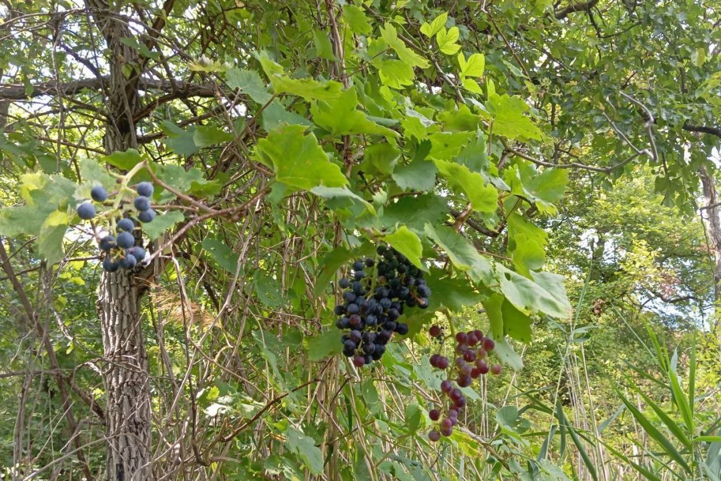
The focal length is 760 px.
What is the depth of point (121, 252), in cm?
60.9
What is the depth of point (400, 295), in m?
0.81
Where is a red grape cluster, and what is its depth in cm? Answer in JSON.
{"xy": [462, 374], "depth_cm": 88.5}
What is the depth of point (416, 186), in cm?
81.5
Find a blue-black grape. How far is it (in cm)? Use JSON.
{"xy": [377, 303], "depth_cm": 80.8}
